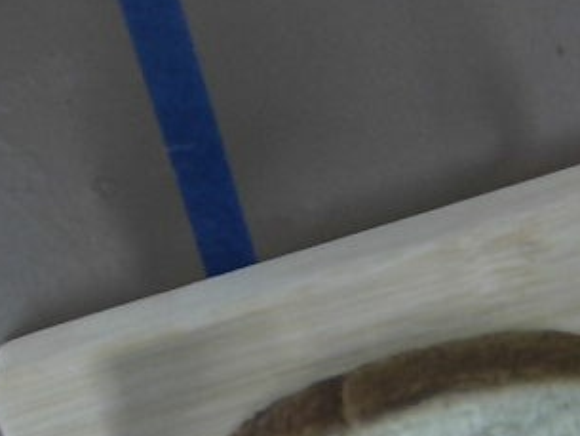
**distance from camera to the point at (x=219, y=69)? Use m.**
Around 0.156 metres.

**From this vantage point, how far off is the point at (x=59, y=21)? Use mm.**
Around 148 millimetres.

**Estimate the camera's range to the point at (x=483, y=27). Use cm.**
Around 16.2 centimetres.

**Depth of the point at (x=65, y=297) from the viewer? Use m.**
Around 0.164 metres.

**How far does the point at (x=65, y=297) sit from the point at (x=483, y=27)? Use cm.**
Around 9.1 centimetres.

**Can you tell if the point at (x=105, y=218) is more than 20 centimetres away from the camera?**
No.

